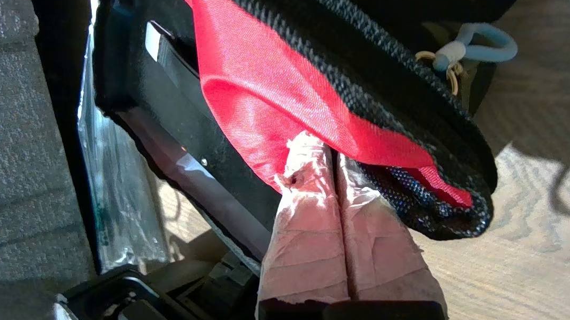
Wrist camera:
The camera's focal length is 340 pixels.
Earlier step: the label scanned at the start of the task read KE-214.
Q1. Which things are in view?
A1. Gripper fingers, dark red-lined pouch, black items, clear plastic, pale blue loop, wood-look surface

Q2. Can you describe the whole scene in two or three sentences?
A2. Two worn, pinkish gripper fingers reach up from the bottom of the view into a dark woven pouch with a shiny red lining. Black items and some clear plastic lie to the left, and a pale blue loop with a gold-coloured metal piece is at the upper right. Strong light falls across a light wood-look surface.

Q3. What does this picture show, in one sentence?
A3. A gripper with two wrapped fingers is at the opening of a dark fabric pouch with a bright red lining, with other objects around it.

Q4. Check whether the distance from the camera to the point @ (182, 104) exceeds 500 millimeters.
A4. no

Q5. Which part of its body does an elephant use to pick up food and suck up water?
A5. An elephant uses its trunk.

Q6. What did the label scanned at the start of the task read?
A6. KE-214

